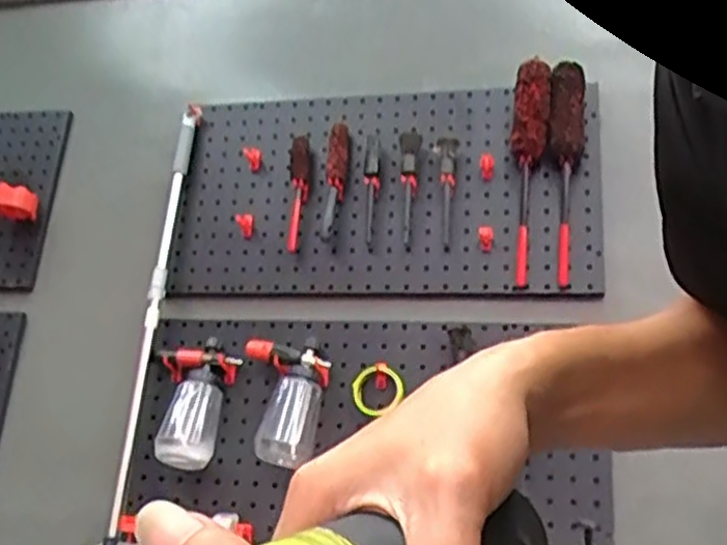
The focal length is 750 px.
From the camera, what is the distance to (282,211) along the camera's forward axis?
4.933 feet

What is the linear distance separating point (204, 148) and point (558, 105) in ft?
2.34

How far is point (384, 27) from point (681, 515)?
3.578 feet

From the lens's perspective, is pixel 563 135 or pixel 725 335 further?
pixel 563 135

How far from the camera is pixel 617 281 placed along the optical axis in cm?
134.2

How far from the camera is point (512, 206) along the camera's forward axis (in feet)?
4.62

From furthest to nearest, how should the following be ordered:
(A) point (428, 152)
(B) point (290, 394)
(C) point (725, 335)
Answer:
1. (A) point (428, 152)
2. (B) point (290, 394)
3. (C) point (725, 335)

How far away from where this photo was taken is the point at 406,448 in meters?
0.29

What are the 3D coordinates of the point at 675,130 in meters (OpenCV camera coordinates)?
(0.137, -0.063, 0.330)

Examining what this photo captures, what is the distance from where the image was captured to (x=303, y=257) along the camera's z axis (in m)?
1.46

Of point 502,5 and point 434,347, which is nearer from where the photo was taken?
point 434,347

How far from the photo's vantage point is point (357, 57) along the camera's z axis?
1.59m

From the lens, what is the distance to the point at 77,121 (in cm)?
168.3

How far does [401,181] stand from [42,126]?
0.84 metres

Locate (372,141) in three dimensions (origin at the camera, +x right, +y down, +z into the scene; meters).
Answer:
(0.018, -0.260, 1.492)

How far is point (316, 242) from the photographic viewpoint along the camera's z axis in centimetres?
146.0

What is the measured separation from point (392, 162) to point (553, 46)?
387 mm

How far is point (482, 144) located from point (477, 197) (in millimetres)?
110

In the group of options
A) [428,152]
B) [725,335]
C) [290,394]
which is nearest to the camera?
[725,335]

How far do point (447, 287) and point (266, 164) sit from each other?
1.501 feet

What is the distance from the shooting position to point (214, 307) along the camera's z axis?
1.47 m

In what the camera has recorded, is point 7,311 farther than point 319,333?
Yes

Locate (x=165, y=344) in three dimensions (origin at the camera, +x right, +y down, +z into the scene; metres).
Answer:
(-0.382, 0.139, 1.453)
